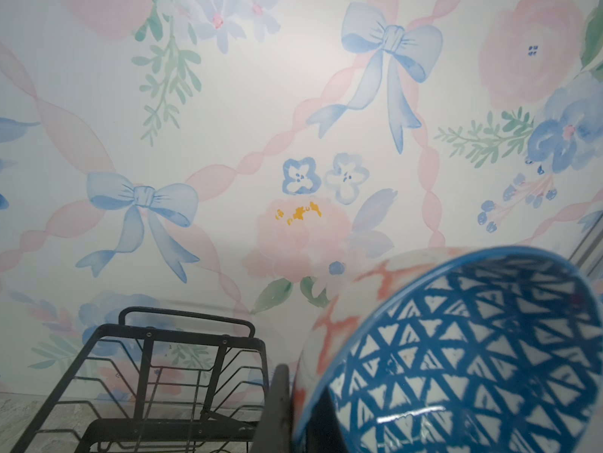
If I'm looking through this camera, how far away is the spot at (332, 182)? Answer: Around 400 mm.
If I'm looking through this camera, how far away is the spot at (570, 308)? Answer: Around 93 mm.
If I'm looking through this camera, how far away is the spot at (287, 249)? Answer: Around 426 mm.
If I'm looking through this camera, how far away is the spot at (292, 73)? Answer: Around 339 mm.
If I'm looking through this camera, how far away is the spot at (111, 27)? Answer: Around 289 mm.
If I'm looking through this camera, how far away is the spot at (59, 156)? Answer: Around 321 mm.
